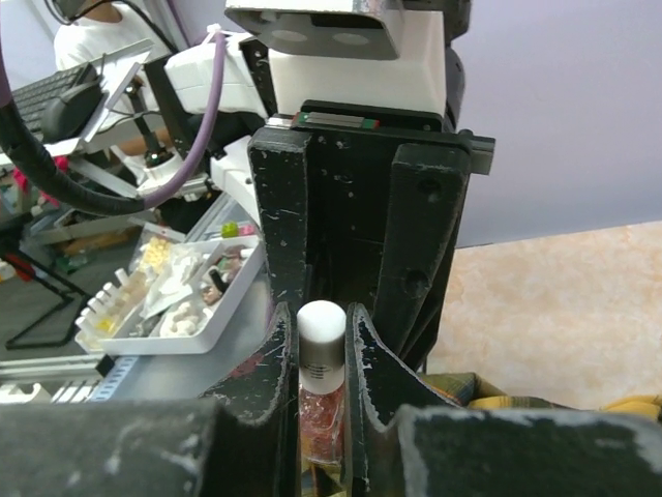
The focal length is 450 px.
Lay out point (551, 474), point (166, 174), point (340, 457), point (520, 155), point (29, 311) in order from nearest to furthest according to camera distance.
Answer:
point (551, 474), point (340, 457), point (520, 155), point (166, 174), point (29, 311)

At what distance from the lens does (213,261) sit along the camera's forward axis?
83.5cm

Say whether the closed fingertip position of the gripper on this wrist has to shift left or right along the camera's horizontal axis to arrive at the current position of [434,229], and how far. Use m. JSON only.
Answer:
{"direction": "right", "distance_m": 0.034}

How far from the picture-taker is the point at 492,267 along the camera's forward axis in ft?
2.05

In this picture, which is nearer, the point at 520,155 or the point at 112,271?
the point at 520,155

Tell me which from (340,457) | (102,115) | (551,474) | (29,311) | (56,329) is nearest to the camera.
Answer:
(551,474)

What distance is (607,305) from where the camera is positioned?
506 millimetres

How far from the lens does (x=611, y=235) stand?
23.55 inches

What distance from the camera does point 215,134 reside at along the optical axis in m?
0.47

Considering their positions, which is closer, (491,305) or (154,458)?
(154,458)

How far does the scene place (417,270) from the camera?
14.9 cm

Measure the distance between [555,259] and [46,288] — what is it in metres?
3.43

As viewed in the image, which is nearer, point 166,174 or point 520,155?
point 520,155

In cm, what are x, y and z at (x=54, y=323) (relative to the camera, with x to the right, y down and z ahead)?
(-164.2, 44.5, 266.7)

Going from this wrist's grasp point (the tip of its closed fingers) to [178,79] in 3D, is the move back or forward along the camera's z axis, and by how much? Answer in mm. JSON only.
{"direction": "forward", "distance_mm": 259}

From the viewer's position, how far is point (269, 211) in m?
0.16

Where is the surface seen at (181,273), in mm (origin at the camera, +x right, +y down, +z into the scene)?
(-270, 46, 815)

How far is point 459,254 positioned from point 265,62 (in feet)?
1.58

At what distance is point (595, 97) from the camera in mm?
581

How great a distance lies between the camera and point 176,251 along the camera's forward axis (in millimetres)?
869

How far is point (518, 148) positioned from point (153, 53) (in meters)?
0.54

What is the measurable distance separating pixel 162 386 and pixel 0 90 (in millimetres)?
612

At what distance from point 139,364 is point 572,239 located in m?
0.68

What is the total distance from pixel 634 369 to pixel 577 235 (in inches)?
9.37

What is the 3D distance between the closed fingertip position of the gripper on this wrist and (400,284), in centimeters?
2.6

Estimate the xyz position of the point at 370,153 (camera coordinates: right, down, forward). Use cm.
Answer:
(1.3, -3.1, 14.9)

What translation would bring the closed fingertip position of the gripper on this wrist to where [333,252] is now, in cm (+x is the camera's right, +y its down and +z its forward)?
(0.2, -2.0, 3.2)
